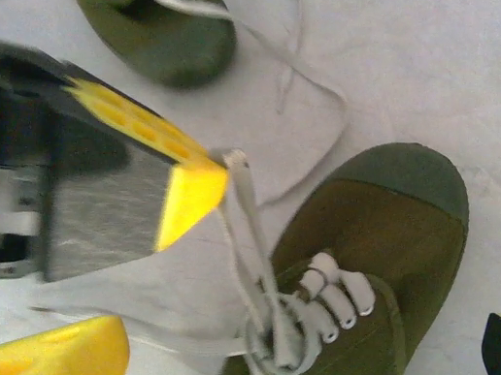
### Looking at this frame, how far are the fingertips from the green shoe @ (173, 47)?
It's 270 mm.

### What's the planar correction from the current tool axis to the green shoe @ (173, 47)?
The gripper should go 101 mm to the left and 43 mm up.

